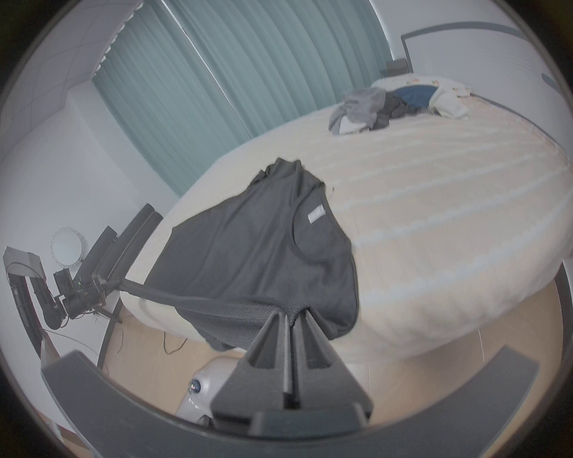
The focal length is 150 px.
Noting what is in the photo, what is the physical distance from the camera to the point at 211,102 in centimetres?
127.5

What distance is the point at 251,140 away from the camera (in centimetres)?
130.9

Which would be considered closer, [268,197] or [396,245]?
[396,245]

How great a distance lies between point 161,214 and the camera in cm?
197.2

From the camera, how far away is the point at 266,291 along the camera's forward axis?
0.199 m

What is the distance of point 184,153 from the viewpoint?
5.652 ft

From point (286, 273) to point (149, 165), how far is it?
2.838m

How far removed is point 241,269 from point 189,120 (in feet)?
6.776

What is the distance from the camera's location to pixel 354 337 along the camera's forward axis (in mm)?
140

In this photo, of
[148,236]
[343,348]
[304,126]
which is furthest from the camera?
[148,236]

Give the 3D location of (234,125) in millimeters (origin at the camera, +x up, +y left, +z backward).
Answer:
(1151, 575, -1476)

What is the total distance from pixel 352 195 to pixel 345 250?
0.118 m

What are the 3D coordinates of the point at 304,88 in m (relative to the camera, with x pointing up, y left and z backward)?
(1.356, -0.183, -1.172)

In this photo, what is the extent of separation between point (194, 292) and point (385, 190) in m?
0.397

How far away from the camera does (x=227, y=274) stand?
0.258m

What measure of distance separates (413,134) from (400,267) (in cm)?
39.2

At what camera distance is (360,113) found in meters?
0.375

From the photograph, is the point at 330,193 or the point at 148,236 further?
the point at 148,236

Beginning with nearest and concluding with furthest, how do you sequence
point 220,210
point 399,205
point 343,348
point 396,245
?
point 343,348 < point 396,245 < point 399,205 < point 220,210

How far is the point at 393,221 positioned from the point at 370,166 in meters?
0.161

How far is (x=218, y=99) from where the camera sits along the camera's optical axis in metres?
1.254

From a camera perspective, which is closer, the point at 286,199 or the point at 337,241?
the point at 337,241

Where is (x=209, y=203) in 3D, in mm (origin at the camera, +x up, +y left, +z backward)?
(97, 296, -556)
